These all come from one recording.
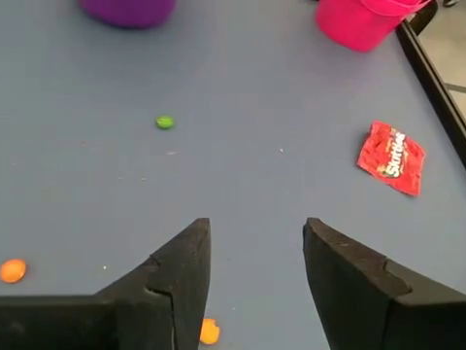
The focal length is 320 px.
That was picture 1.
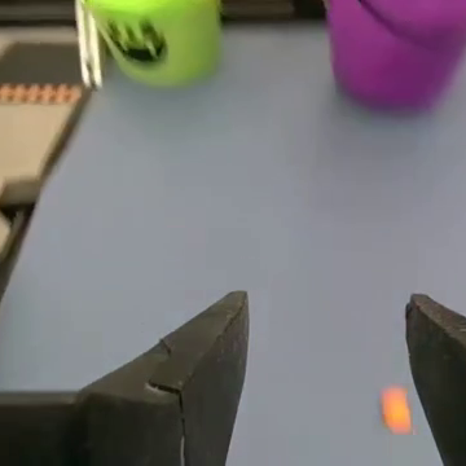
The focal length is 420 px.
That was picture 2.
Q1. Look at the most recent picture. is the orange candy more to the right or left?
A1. right

